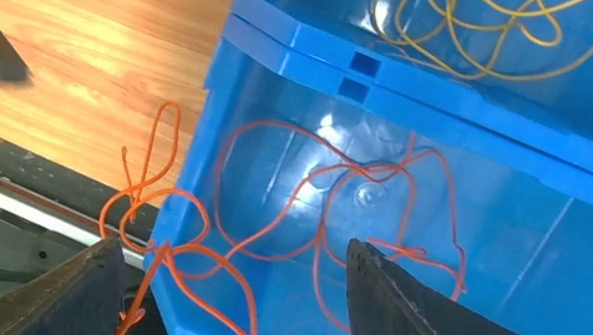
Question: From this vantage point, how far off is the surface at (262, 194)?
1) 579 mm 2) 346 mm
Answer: 2) 346 mm

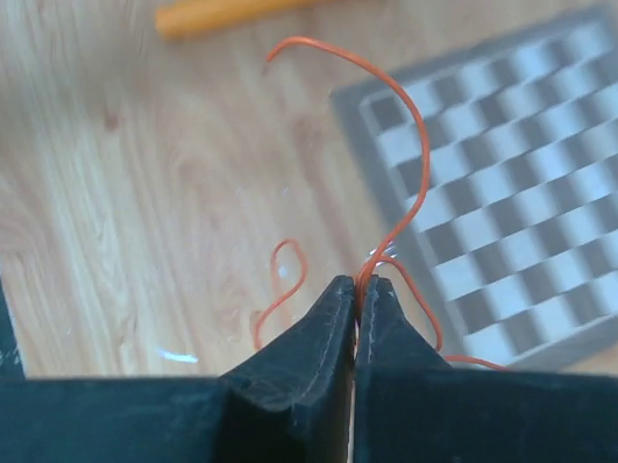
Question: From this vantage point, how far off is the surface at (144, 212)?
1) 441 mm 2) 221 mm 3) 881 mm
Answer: 1) 441 mm

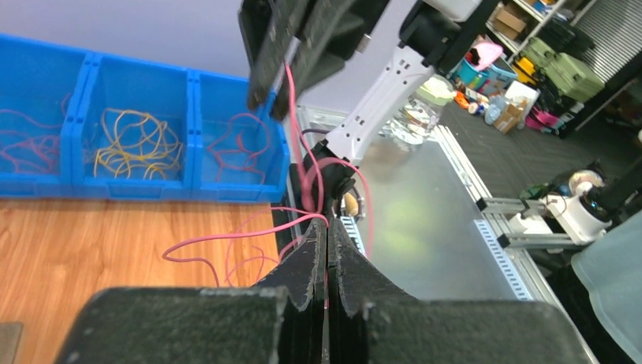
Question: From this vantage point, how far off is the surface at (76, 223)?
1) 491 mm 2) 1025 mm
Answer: 1) 491 mm

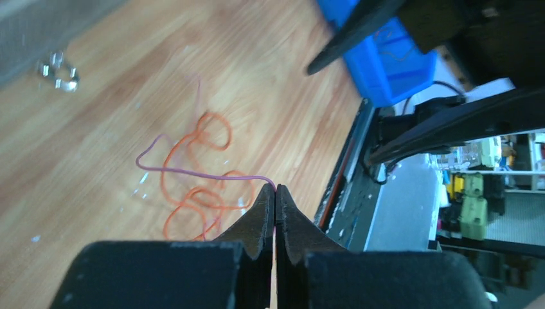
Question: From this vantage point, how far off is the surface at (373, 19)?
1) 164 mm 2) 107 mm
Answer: 1) 164 mm

